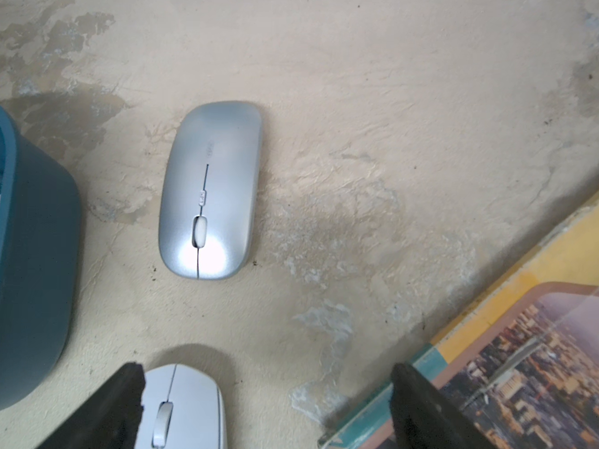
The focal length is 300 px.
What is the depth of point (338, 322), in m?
0.168
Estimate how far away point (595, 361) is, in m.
0.137
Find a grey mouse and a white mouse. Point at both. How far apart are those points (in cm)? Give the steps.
Grey mouse: pixel (213, 163), depth ≈ 18.0 cm
White mouse: pixel (180, 445), depth ≈ 13.9 cm
Offset in the image plane ≈ 12.7 cm
Depth offset = 18.0 − 13.9 = 4.1 cm
Straight-line distance = √(offset in the image plane² + depth offset²) = √(12.7² + 4.1²) = 13.3 cm
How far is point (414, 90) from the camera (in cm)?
20.3
